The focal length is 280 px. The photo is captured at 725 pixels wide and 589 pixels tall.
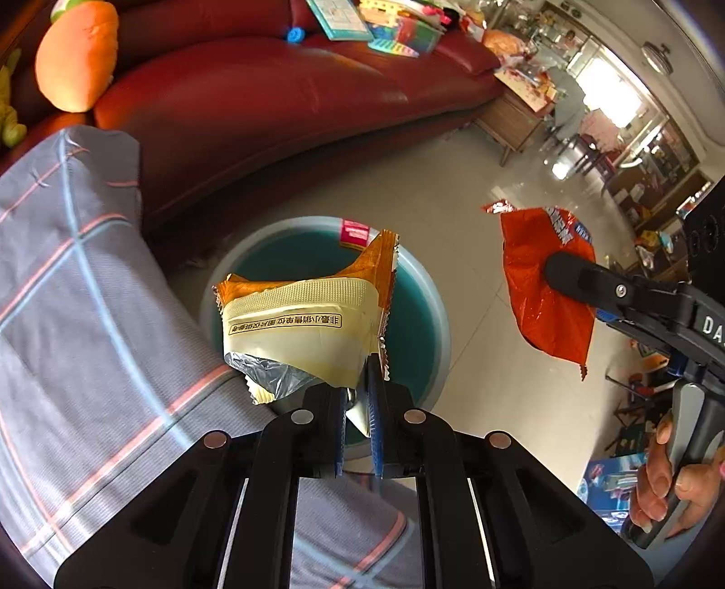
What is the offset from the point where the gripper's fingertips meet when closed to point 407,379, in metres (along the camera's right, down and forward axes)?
(0.058, 0.059, 0.163)

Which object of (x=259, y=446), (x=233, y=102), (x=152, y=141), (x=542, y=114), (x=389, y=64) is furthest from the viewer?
(x=542, y=114)

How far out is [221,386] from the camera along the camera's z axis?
0.460 ft

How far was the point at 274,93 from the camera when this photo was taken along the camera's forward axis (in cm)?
39.1

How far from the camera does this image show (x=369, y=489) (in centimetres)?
20.0

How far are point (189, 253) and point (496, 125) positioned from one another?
1.690 m

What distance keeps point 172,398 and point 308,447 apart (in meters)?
0.106

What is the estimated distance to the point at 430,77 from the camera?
724 mm

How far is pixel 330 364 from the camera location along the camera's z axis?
96 mm

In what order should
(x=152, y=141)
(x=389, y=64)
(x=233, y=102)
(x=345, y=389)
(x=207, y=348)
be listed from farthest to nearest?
1. (x=389, y=64)
2. (x=233, y=102)
3. (x=152, y=141)
4. (x=207, y=348)
5. (x=345, y=389)

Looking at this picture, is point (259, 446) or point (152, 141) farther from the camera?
point (152, 141)

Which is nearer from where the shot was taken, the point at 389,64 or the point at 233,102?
the point at 233,102

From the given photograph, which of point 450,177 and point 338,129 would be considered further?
point 450,177

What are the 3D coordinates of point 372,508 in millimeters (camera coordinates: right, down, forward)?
(11, 131, 135)

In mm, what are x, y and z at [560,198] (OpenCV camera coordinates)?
(1613, -755, 1657)

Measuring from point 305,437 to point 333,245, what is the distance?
25.3 cm

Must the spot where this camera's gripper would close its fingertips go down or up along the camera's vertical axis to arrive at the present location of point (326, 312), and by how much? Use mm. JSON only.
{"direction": "up", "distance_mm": 28}

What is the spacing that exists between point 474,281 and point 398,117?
23.62 inches

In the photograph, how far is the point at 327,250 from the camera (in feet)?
1.025

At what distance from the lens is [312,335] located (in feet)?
0.320

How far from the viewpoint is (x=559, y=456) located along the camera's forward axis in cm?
73.2

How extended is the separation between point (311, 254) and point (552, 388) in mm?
1060

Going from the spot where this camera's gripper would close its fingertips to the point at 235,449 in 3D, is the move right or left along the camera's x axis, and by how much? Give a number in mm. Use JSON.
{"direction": "left", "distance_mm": 35}

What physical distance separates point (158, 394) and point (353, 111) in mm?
609

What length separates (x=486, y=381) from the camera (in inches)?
30.35

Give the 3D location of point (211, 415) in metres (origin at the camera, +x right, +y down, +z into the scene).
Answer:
(-0.079, 0.067, 0.130)

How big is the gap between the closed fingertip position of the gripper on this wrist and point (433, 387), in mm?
140
